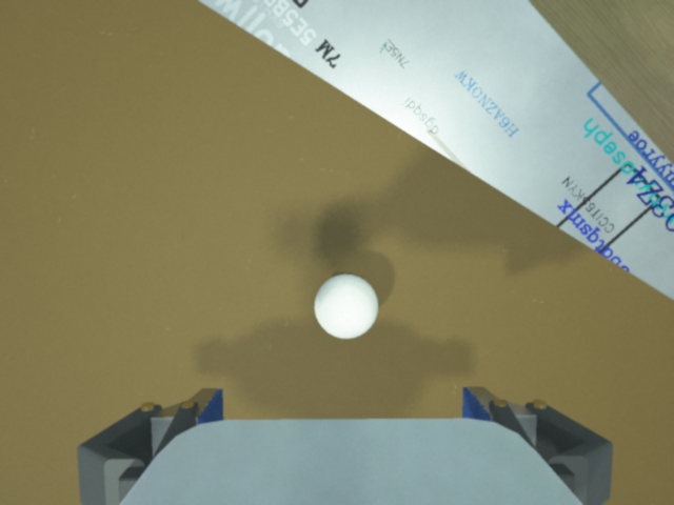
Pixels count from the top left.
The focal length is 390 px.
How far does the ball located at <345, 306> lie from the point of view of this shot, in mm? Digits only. 222
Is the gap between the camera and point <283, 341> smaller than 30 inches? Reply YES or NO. YES
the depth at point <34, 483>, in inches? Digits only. 11.1
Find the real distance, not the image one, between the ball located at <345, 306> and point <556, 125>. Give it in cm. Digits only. 17.9
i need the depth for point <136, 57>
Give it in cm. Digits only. 24.8
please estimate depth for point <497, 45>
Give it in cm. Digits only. 24.4
